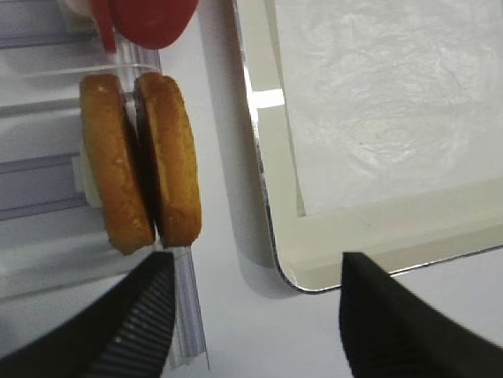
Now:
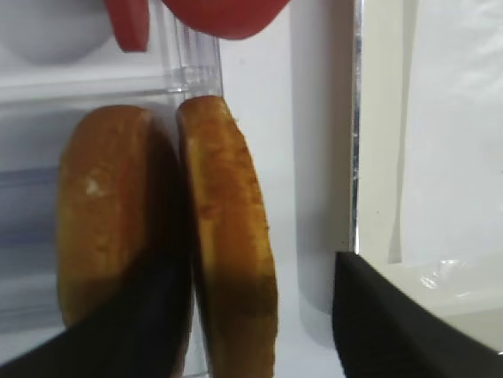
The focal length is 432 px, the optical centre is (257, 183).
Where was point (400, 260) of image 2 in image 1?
[304, 214]
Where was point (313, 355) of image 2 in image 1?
[254, 304]
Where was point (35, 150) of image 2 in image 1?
[38, 143]
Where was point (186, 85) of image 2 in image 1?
hidden
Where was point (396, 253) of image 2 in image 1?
[301, 209]
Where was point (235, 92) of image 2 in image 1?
hidden
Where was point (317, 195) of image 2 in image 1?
[238, 168]
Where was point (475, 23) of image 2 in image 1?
[317, 52]
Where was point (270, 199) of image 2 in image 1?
[204, 172]
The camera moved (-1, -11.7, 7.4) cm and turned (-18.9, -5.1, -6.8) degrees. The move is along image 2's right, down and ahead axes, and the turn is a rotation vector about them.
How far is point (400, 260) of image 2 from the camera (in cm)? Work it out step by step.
Match in image 1: (304, 214)
Lens distortion: small
Without the rotation = (304, 214) rotated by (18.9, 5.1, 6.8) degrees = (350, 77)
Disparity in y = 77 − 260 = -183 px
Pixels from centre = 77 − 183 = -106 px
Depth = (focal length × move down − pixels from centre × move ahead) / disparity = (432 × (-11.7) − (-106) × 7.4) / (-183) = (-5054.4 − (-784.4)) / (-183) = -4270 / (-183) = 23.3 cm
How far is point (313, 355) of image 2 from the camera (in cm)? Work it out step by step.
Match in image 1: (254, 304)
Lens distortion: small
Without the rotation = (254, 304) rotated by (18.9, 5.1, 6.8) degrees = (287, 160)
Disparity in y = 160 − 355 = -195 px
Pixels from centre = 160 − 183 = -23 px
Depth = (focal length × move down − pixels from centre × move ahead) / disparity = (432 × (-11.7) − (-23) × 7.4) / (-195) = (-5054.4 − (-170.2)) / (-195) = -4884.2 / (-195) = 25.0 cm
